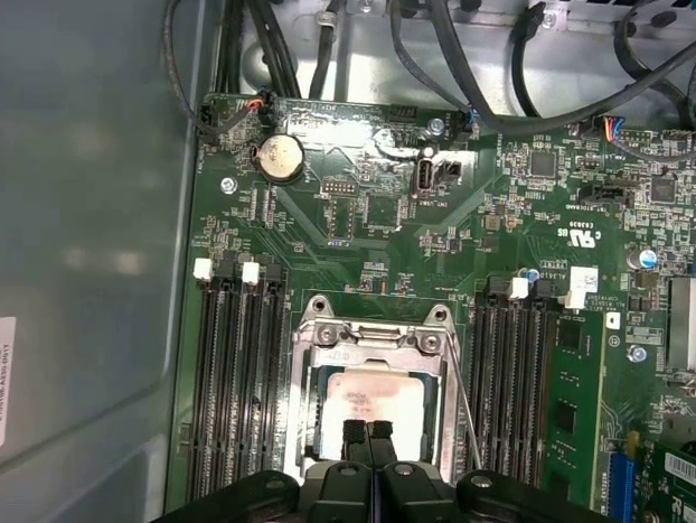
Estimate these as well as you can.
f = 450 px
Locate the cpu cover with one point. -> 368,336
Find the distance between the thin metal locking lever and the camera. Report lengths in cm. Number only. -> 20.0
